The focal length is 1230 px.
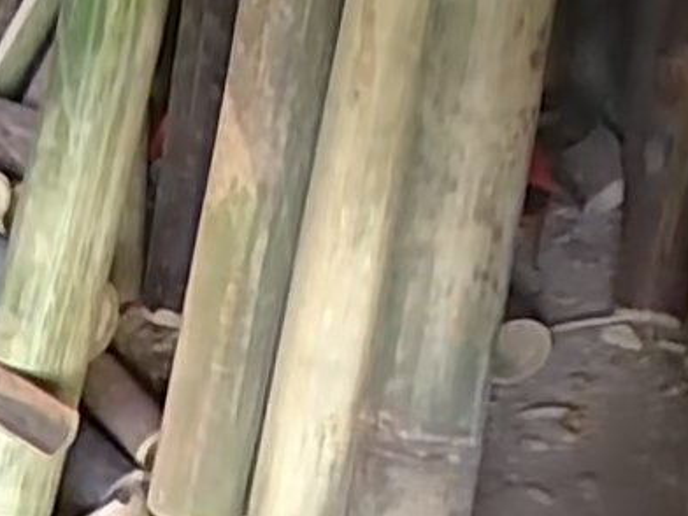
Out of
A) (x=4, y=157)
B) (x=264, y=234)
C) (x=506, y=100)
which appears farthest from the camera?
(x=4, y=157)

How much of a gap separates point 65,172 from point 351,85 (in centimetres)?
19.5

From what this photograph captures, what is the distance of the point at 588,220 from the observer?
49.57 inches

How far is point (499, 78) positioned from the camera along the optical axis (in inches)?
28.46

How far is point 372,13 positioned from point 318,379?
0.242 metres

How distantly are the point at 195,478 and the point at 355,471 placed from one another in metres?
0.123

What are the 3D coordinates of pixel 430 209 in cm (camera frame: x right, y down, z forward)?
(4.9, -2.9, 73.8)

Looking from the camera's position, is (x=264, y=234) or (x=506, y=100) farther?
(x=264, y=234)

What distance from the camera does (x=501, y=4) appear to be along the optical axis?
0.711 metres

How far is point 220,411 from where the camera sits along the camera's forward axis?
848 mm

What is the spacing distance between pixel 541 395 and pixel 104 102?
448 mm

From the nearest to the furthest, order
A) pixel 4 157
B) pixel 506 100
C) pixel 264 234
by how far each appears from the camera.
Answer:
pixel 506 100
pixel 264 234
pixel 4 157

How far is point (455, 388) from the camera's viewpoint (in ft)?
2.466

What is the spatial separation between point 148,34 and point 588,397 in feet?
1.555

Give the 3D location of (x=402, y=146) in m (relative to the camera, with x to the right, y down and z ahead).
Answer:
(0.036, -0.072, 0.806)

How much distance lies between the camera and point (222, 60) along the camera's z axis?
41.48 inches

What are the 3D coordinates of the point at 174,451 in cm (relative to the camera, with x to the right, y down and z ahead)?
(-11.8, 13.5, 85.2)

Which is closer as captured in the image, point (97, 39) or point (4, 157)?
point (97, 39)

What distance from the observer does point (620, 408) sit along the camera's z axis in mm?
1014

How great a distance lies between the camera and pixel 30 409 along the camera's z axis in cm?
74.8

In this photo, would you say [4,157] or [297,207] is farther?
[4,157]

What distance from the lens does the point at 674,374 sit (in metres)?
1.040

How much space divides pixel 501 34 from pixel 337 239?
16.7 centimetres
